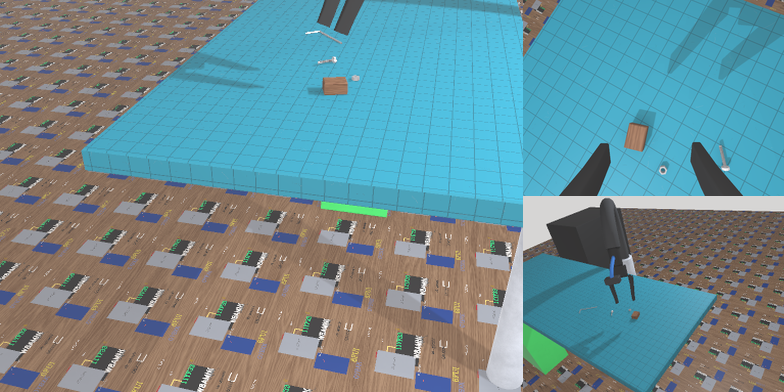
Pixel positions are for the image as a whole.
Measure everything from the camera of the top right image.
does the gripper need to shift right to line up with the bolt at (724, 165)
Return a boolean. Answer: True
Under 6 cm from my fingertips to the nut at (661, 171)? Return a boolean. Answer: False
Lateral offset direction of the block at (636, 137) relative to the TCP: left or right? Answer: The block at (636, 137)? left.
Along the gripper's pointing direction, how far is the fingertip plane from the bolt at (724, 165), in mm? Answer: 44 mm ahead.
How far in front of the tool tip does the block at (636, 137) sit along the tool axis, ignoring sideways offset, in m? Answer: Looks like 0.061 m.
